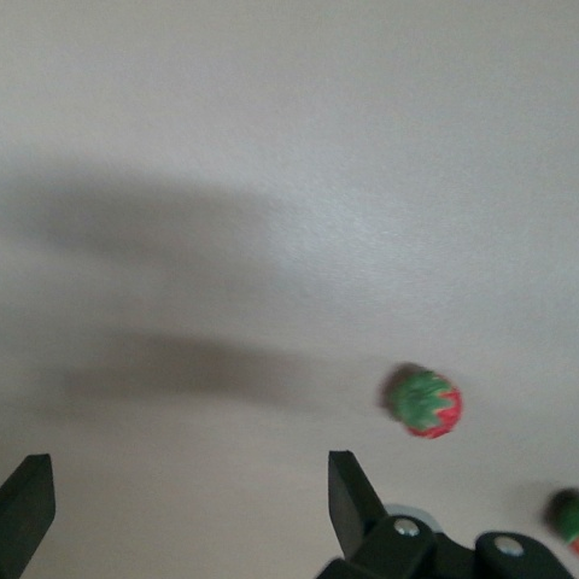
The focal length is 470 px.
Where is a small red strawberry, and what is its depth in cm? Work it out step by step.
Position in the image: (425, 401)
Opposite edges: (405, 425), (450, 383)
Apparent span = √((450 - 405)² + (425 - 383)²) = 62 px
True span ≈ 3.0 cm
Distance from the camera = focal length × true span / apparent span = 470 × 3.0 / 62 = 22.7 cm
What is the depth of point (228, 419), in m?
0.252
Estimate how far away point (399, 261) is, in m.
0.237
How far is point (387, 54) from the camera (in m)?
0.221
